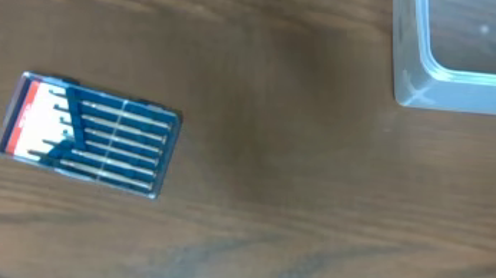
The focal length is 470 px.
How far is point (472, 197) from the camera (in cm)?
39.5
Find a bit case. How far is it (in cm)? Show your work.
Location: (89, 136)
Edge pixels: (8, 110), (170, 157)
Size in pixels = sqrt((170 - 8)**2 + (157 - 110)**2) = 169 px
True size ~ 13.6 cm
Distance from the camera = focal length * true size / size in pixels = 470 * 13.6 / 169 = 37.8 cm
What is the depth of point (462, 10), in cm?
42.3
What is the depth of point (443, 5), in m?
0.423
